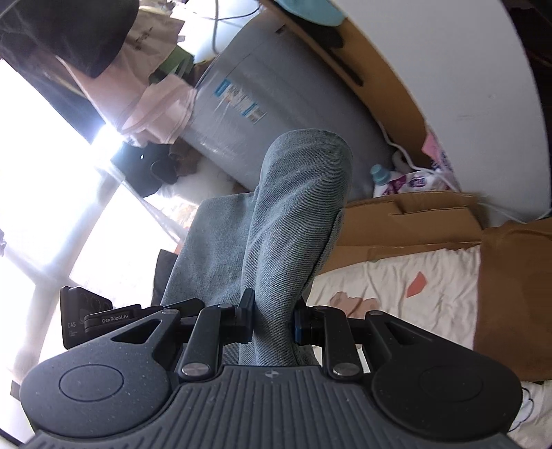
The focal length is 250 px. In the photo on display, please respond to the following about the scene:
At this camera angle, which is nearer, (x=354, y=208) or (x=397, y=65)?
(x=397, y=65)

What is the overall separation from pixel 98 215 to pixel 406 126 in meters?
1.315

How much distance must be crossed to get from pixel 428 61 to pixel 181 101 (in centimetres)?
65.4

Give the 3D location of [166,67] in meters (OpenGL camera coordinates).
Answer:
(-0.295, 0.459, -0.572)

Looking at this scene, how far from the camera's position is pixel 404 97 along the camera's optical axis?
0.629m

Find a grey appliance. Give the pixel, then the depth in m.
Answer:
(276, 104), 0.634 m

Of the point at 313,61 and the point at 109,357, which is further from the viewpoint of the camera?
the point at 313,61

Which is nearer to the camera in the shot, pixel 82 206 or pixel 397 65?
pixel 397 65

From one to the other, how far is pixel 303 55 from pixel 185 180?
685 mm

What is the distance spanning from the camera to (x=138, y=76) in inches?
20.37

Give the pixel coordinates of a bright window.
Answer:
(52,207)

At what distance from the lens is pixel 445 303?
55.3 cm

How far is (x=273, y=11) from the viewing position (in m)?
0.604

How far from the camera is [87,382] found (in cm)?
4.4

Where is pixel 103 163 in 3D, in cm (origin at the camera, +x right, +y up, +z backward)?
(-81.0, 33.1, -102.2)

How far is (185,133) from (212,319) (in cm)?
88.7

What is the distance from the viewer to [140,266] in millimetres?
1127

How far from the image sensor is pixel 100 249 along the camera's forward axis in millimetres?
1021

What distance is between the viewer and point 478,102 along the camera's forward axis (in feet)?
0.928
